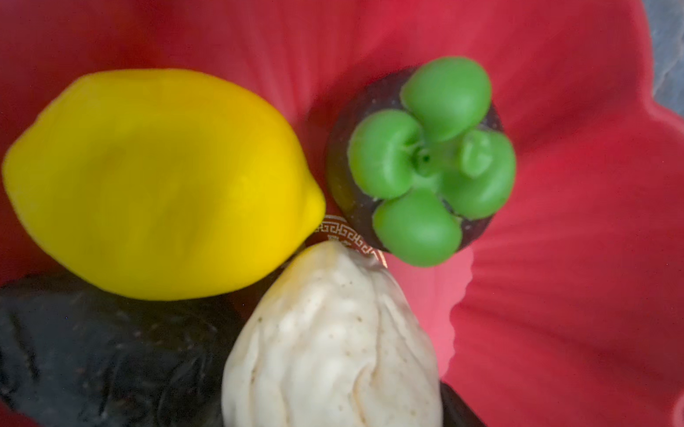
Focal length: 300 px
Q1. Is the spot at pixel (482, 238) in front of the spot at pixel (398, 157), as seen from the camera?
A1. no

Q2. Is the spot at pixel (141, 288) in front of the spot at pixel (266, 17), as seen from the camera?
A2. yes

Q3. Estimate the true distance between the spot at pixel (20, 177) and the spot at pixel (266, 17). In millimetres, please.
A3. approximately 85 mm

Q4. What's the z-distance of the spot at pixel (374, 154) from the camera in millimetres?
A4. approximately 75 mm

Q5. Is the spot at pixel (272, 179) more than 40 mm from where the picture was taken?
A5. yes

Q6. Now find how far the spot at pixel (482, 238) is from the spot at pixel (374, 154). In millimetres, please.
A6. approximately 81 mm

